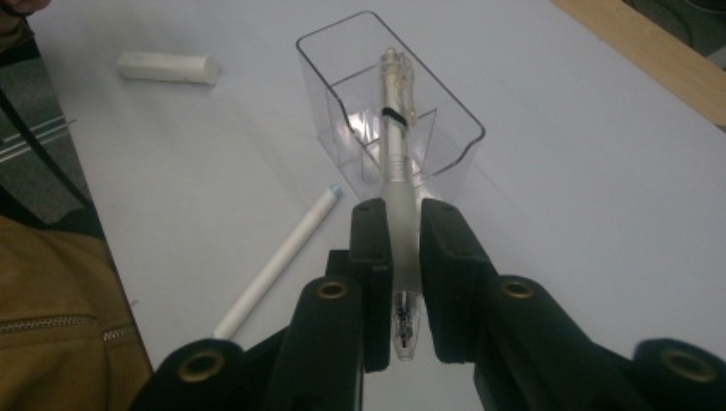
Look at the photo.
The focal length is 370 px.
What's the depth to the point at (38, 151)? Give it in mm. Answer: 514 millimeters
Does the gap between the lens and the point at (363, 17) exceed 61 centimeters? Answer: no
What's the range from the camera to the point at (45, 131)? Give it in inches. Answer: 45.8 inches
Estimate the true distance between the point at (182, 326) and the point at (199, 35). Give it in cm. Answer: 30.3 centimeters
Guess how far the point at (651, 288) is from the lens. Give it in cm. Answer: 27.5 centimeters
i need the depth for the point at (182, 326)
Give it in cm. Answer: 26.4 centimeters
